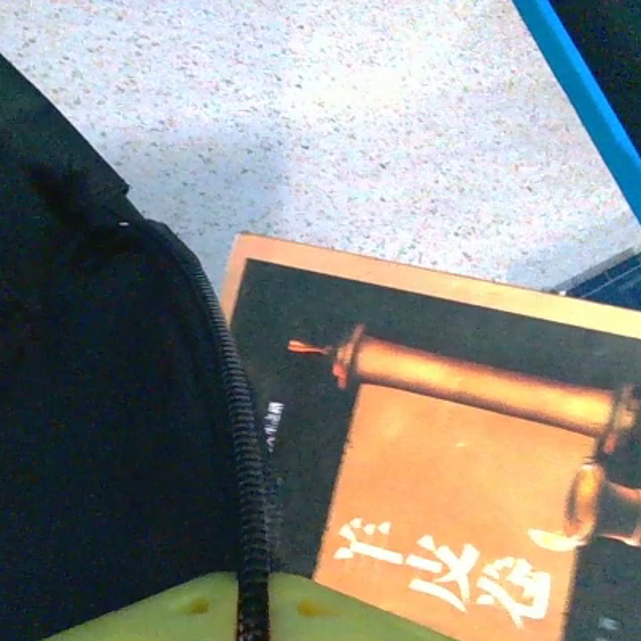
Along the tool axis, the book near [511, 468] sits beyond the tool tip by five centimetres.
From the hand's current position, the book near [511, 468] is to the right.
